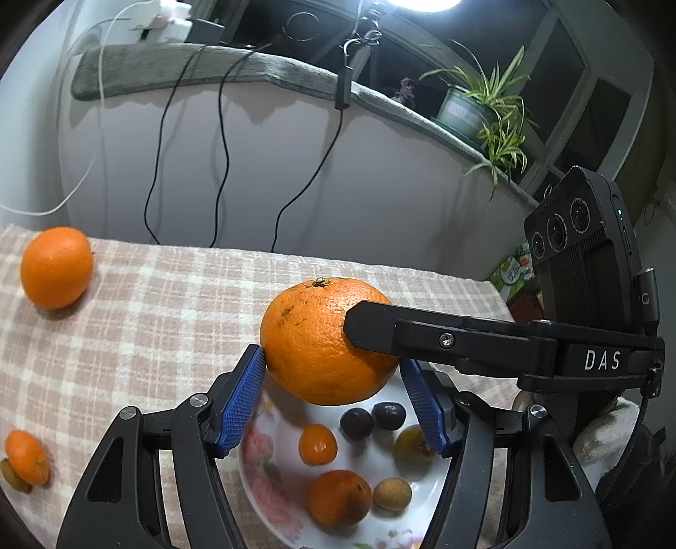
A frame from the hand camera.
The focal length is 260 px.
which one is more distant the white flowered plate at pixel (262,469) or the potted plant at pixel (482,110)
the potted plant
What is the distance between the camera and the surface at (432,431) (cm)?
7 centimetres
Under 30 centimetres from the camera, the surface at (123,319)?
yes
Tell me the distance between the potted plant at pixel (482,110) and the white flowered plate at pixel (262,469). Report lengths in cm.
64 centimetres
